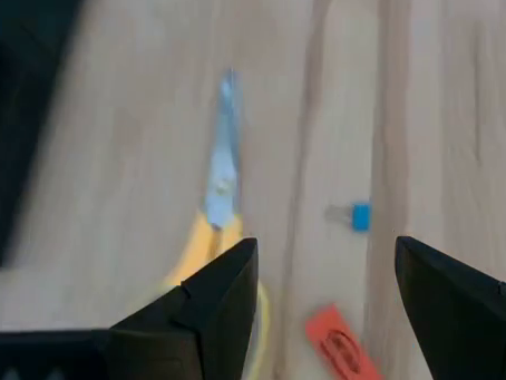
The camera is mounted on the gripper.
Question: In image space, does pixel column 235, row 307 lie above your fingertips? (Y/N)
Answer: N.

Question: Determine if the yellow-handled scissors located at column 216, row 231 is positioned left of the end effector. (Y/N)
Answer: Y

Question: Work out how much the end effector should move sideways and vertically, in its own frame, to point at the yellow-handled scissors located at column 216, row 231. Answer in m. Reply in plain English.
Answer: In the gripper's own frame, pointing the fingers straight at the yellow-handled scissors located at column 216, row 231 calls for a shift of 0.051m left and 0.036m down.

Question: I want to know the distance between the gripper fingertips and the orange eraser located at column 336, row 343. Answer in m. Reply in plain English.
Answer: The orange eraser located at column 336, row 343 sits 0.104m from the gripper's fingertips.

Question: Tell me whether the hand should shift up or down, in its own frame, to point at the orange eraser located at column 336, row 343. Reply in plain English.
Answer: To aim directly at the orange eraser located at column 336, row 343, the end effector must shift, in its own frame, down.

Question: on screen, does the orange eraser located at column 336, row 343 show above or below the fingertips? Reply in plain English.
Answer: In the image, the orange eraser located at column 336, row 343 is below the fingertips.

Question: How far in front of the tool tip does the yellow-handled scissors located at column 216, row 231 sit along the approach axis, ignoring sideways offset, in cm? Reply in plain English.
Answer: The along-axis distance from the fingertips to the yellow-handled scissors located at column 216, row 231 works out to 8.2cm.

